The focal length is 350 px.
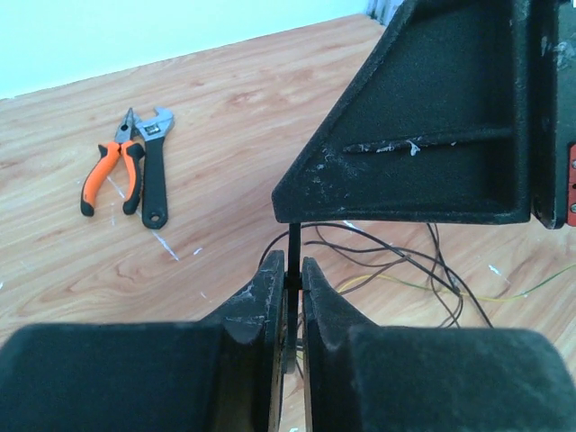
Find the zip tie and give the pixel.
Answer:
(293, 247)

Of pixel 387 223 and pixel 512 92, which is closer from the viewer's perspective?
pixel 512 92

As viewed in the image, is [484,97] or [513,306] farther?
[513,306]

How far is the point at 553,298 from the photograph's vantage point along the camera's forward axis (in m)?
0.327

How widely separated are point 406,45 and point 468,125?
28 millimetres

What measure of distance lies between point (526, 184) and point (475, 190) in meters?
0.015

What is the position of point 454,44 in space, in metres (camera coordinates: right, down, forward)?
(0.043, -0.047, 0.093)

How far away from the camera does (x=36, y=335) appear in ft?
0.110

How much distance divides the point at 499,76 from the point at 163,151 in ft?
1.267

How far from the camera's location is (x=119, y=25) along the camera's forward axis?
494 millimetres

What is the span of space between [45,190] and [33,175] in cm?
3.1

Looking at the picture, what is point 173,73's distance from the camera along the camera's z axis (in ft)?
1.714

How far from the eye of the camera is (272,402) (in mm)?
64

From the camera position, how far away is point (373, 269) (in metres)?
0.333

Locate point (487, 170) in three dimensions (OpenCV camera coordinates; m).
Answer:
(0.055, -0.014, 0.100)

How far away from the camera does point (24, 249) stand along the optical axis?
12.60 inches

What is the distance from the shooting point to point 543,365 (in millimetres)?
32
